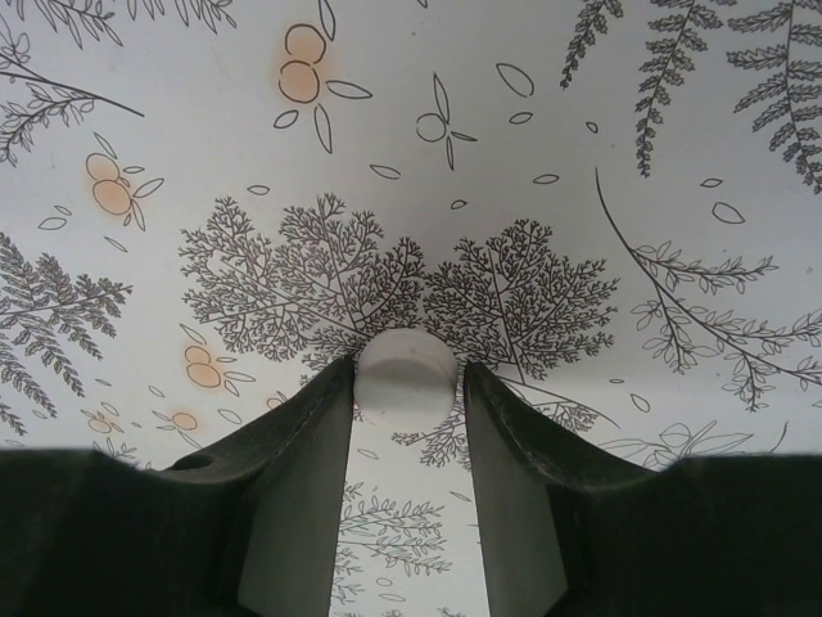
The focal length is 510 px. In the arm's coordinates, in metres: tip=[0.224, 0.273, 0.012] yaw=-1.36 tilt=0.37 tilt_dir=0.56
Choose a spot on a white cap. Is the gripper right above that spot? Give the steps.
White cap: pixel (406, 373)
Where the gripper would land: (407, 371)
Gap right in the picture ≈ 0.001 m
Gap up in the picture ≈ 0.004 m
Picture right, in the arm's axes = (cos(yaw), sin(yaw)) = (cos(-1.36), sin(-1.36)) = (0.209, -0.978)
Picture up, in the arm's axes = (-sin(yaw), cos(yaw)) = (0.978, 0.209)
Move = gap right * picture right + gap up * picture up = 0.001 * (0.209, -0.978) + 0.004 * (0.978, 0.209) = (0.004, 0.000) m
Target = tip + move = (0.224, 0.273) + (0.004, 0.000) = (0.228, 0.273) m
Distance to move = sqrt(0.004^2 + 0.000^2) = 0.004 m
Lined up (within 0.02 m)? 0.004 < 0.02, so yes
